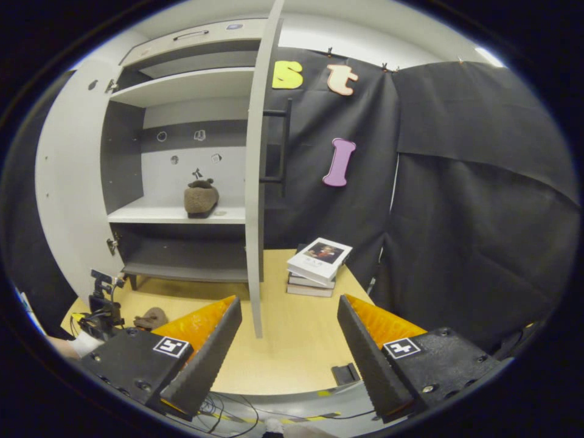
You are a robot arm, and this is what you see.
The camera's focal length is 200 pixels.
What distance is point (145,204) from the camera at? Roughly is fine. Don't use digits.
Answer: Fifty-six centimetres
In this image, which is closer: point (423,139) or point (169,182)?
Answer: Point (169,182)
What's the distance from my viewpoint to point (149,258)? Roughly is fine. Don't use digits.
Answer: Fifty-five centimetres
If I'm looking through this camera, how far away is point (389,176)? Roughly is fine. Don't use digits.
Answer: One hundred two centimetres
